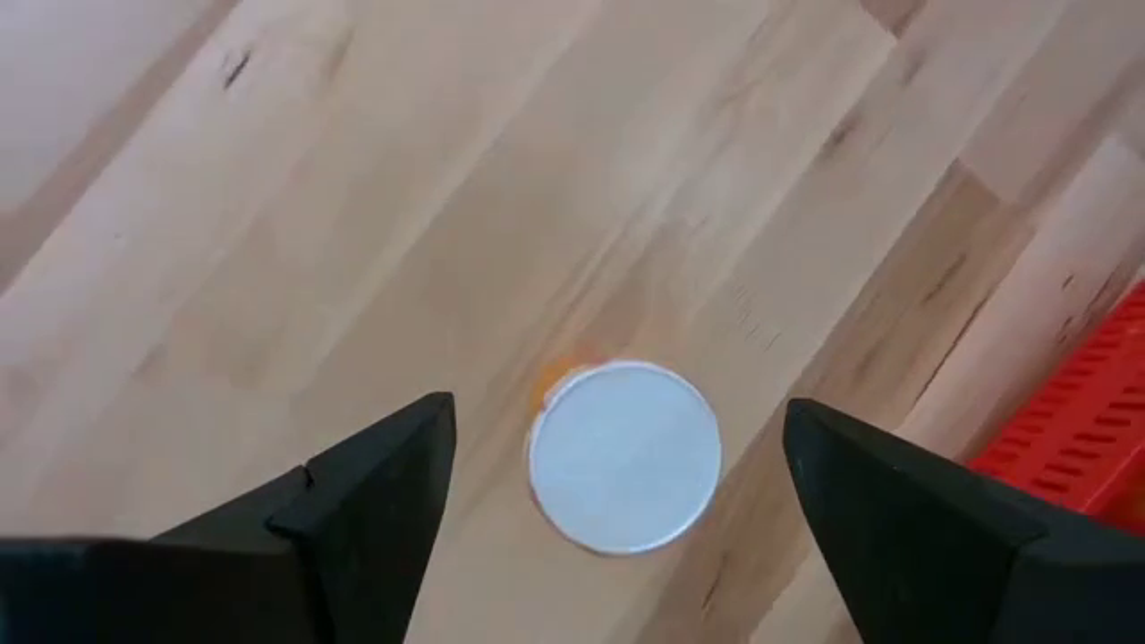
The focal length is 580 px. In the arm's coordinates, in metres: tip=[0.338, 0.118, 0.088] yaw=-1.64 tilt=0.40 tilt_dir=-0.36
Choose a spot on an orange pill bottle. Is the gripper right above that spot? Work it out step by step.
Orange pill bottle: at (625, 455)
Going straight down, the gripper lands at: (609, 414)
Offset right in the image ≈ 0.004 m
Offset up in the image ≈ -0.009 m
Image right, in the arm's axes = (cos(yaw), sin(yaw)) = (cos(-1.64), sin(-1.64)) = (-0.069, -0.998)
Image up, in the arm's axes = (-sin(yaw), cos(yaw)) = (0.998, -0.069)
Move = offset right × image right + offset up × image up = 0.004 × (-0.069, -0.998) + (-0.009) × (0.998, -0.069) = (-0.009, -0.003) m
Target = tip + move = (0.338, 0.118) + (-0.009, -0.003) = (0.329, 0.115) m
Length of the move = √((-0.009)² + (-0.003)²) = 0.009 m
Lined up (within 0.02 m)? 0.009 < 0.02, so yes
